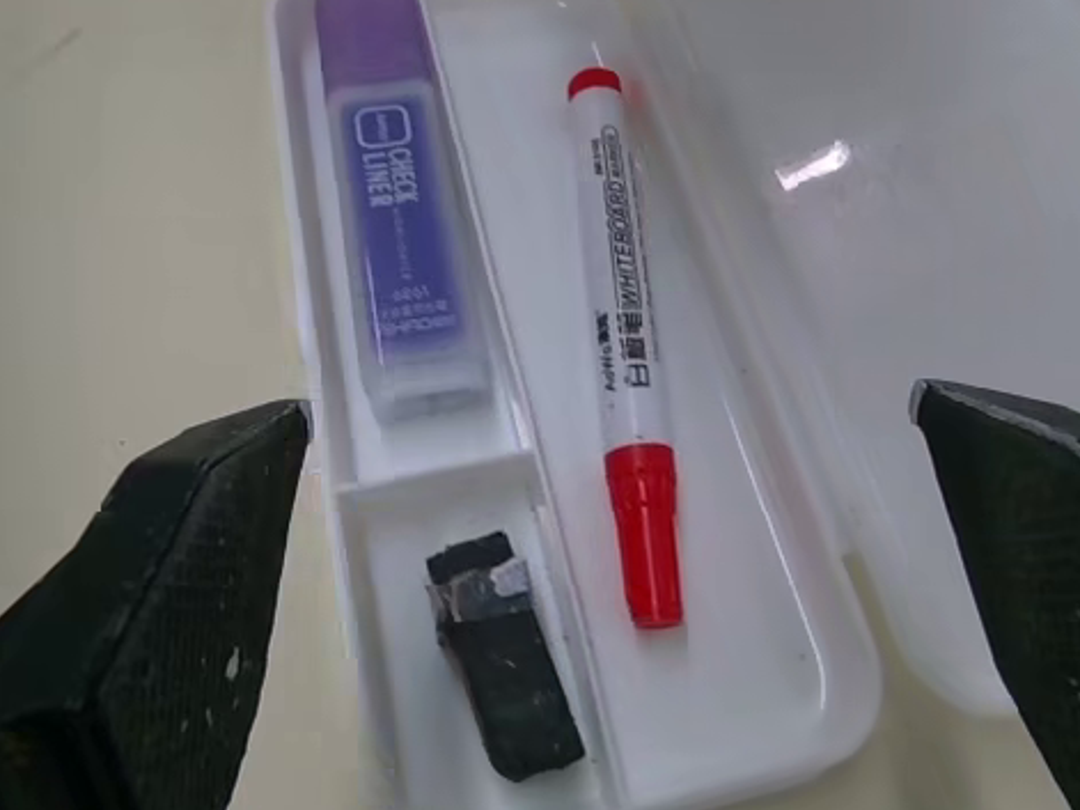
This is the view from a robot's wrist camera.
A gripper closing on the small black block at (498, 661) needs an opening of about 1.5 centimetres.
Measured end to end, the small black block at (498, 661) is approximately 4.0 centimetres.
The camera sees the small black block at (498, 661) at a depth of 15.1 centimetres.
